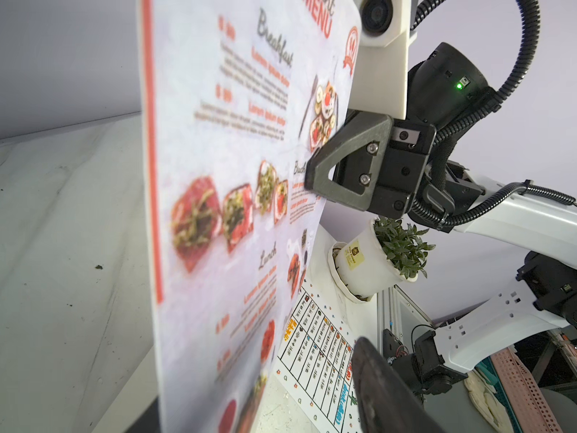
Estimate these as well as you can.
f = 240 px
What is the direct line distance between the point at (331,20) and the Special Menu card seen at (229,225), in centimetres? 10 centimetres.
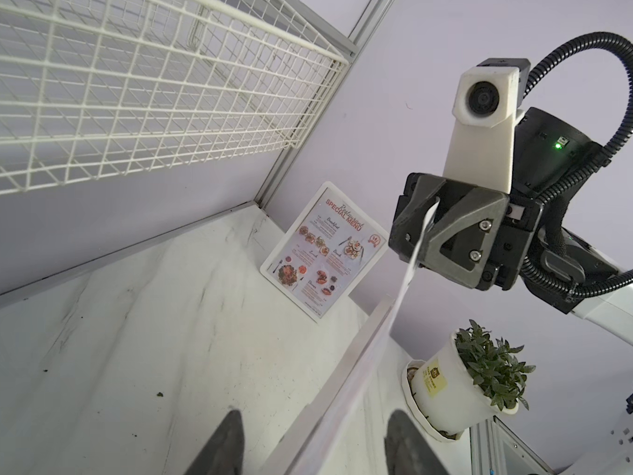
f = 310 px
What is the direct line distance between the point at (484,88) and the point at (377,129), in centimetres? 52 centimetres.
